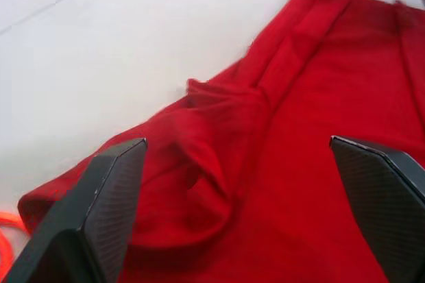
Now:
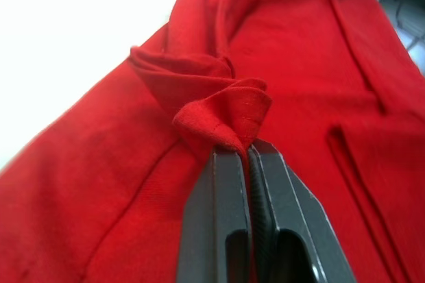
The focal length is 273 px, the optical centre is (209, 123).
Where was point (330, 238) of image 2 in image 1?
on the gripper
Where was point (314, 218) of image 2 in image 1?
on the gripper
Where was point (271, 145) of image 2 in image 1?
on the gripper
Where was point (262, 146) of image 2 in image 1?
on the gripper
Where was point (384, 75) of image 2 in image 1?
out of view
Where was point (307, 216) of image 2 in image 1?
on the gripper
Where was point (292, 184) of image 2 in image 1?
on the gripper
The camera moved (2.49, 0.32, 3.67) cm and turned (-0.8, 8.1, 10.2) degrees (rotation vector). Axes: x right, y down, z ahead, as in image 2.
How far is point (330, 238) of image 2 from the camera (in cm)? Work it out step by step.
Match in image 1: it moves with the camera, so can't triangulate
Depth: about 5.8 cm
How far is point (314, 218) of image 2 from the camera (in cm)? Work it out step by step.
Match in image 1: it moves with the camera, so can't triangulate
Depth: about 6.1 cm
